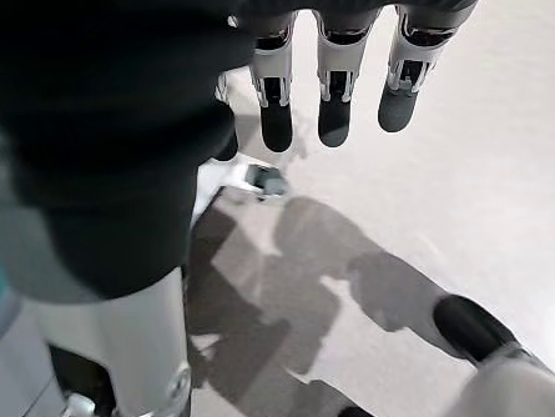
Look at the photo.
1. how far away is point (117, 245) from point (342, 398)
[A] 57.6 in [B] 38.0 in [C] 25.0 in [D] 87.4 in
C
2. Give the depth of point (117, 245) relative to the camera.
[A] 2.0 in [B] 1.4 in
A
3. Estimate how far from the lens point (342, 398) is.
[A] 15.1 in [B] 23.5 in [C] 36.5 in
B
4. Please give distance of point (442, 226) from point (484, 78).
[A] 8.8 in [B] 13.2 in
A
